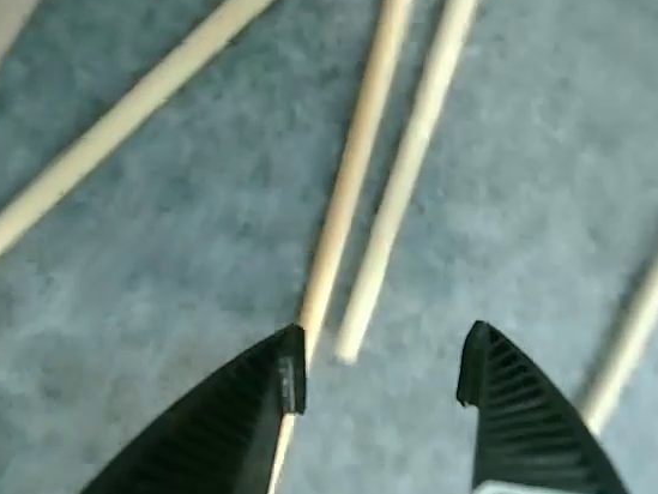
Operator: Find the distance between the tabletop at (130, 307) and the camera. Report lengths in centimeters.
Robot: 12.1 cm.
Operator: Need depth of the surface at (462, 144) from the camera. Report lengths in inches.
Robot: 4.8 in.
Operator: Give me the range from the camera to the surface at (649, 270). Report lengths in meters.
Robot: 0.138 m.
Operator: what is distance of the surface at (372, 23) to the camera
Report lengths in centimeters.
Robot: 11.3 cm.
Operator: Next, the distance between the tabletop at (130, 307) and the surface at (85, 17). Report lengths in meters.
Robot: 0.060 m.
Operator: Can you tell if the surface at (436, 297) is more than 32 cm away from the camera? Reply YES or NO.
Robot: NO.
